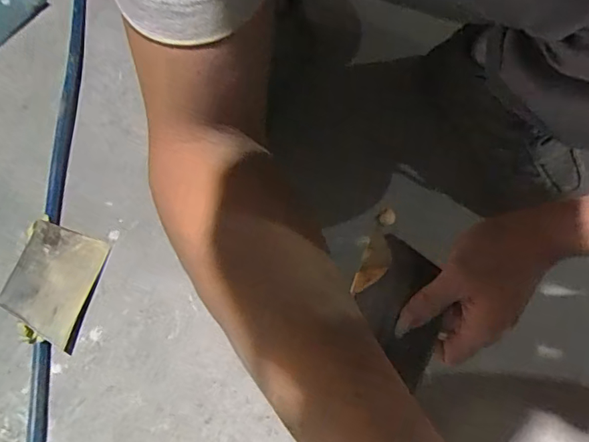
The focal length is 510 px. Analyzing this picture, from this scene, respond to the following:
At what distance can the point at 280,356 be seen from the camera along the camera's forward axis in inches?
8.61

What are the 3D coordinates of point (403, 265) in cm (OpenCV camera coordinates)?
(8.6, 3.6, 40.5)

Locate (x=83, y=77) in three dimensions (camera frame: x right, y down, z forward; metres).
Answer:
(-0.264, -0.178, 0.634)

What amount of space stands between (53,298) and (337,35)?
47.9 cm

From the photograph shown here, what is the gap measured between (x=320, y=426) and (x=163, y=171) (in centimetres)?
16.7

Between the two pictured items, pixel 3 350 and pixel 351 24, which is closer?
pixel 3 350

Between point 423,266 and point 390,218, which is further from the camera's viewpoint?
point 390,218

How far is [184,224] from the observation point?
0.274 meters

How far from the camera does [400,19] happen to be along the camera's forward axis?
69.4 cm

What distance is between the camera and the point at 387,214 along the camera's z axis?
0.572 m

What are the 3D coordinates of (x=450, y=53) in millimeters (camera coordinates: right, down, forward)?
(177, -190, 597)

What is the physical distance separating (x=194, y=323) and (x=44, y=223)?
189 mm

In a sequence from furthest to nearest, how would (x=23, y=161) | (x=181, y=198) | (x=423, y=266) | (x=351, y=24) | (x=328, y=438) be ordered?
(x=351, y=24) > (x=23, y=161) > (x=423, y=266) > (x=181, y=198) > (x=328, y=438)

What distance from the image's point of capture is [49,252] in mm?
498

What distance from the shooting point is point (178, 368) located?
0.474m

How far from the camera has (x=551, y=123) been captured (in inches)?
17.19

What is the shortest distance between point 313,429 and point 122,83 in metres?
0.548

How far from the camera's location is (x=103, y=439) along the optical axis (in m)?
0.438

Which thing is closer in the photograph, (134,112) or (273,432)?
(273,432)

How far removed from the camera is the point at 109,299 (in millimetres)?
501

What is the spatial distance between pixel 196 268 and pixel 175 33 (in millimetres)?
118

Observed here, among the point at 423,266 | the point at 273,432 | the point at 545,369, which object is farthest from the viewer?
the point at 545,369

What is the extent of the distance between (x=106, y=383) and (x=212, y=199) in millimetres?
280
